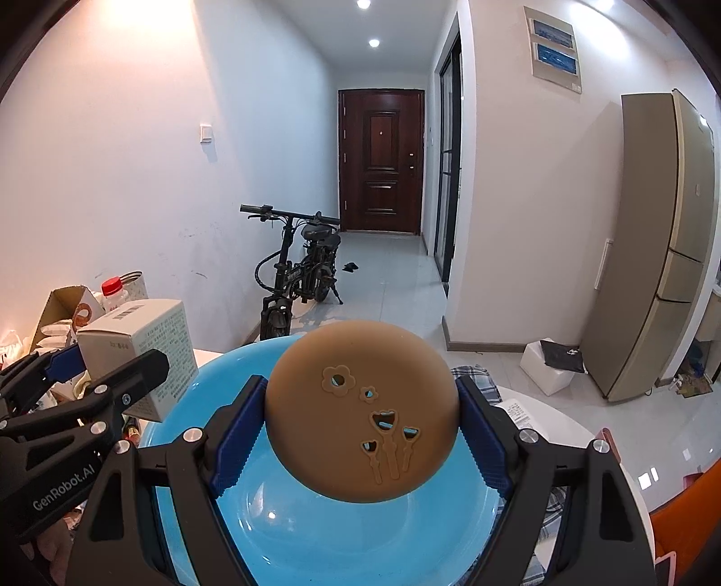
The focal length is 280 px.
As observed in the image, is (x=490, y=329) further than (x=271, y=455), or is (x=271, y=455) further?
(x=490, y=329)

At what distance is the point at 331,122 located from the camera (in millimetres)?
2924

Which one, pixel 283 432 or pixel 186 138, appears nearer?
pixel 283 432

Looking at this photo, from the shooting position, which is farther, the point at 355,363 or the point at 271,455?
the point at 271,455

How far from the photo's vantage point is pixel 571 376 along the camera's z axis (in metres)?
1.164

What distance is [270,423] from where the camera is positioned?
3.89 inches

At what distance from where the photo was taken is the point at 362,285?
2.434 metres

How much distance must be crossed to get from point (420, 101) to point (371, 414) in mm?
4004

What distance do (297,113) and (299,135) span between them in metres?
0.211

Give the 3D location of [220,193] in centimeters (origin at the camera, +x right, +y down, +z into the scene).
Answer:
(-71.5, -56.4, 120.2)

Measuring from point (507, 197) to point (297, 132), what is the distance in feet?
5.913

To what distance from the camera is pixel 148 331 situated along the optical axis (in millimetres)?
114

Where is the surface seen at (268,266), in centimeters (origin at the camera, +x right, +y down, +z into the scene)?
(-63.0, -25.6, 180.2)

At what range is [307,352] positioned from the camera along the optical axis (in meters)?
0.102

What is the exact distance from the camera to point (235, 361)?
0.283 meters

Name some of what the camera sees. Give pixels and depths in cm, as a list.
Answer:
- brown round disc (360, 409): 9.8 cm

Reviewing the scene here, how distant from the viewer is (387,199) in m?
3.649

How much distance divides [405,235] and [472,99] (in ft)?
9.539
